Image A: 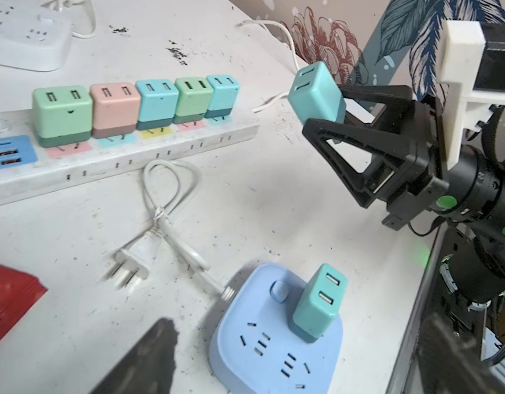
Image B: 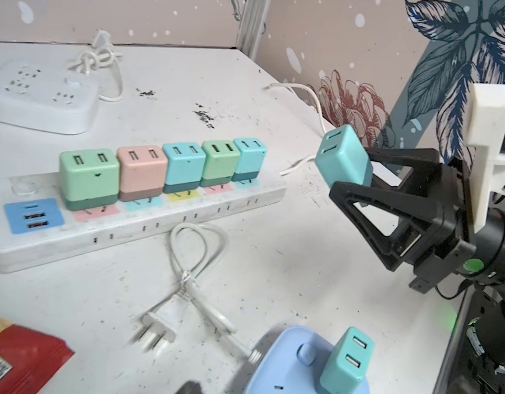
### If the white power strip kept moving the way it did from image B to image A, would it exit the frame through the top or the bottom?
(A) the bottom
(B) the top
B

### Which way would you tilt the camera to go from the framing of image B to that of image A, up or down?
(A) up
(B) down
B

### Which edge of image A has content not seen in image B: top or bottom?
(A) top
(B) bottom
B

